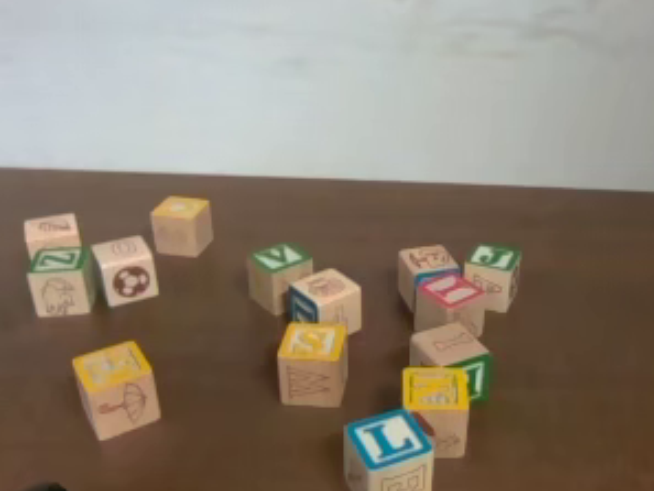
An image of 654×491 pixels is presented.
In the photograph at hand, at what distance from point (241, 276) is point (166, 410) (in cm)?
13.6

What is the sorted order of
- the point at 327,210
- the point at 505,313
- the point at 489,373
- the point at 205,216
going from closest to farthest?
the point at 489,373
the point at 505,313
the point at 205,216
the point at 327,210

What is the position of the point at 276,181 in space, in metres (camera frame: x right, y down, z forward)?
(-0.041, -0.055, 0.634)

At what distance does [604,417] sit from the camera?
1.153 feet

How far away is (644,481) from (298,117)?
40.7cm

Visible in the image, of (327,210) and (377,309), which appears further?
(327,210)

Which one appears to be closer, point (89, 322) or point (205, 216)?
point (89, 322)

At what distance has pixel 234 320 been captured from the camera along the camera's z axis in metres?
0.442

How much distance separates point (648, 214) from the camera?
22.35 inches

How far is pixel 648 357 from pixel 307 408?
0.657 feet

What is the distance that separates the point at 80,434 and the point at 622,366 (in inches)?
11.32

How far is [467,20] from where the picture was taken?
55.9 centimetres

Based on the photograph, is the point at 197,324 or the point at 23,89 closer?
the point at 197,324

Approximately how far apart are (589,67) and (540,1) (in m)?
0.068

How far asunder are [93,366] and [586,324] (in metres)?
0.281

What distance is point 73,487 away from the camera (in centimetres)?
32.8

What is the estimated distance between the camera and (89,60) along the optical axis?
2.004ft

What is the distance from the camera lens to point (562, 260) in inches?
19.72

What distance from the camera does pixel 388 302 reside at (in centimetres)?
45.5

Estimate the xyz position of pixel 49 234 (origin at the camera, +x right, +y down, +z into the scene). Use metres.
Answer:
(-0.173, -0.006, 0.483)

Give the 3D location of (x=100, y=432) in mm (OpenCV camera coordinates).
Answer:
(-106, 89, 354)

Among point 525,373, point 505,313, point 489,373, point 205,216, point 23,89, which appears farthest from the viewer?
point 23,89

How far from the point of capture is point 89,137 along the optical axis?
64.4cm
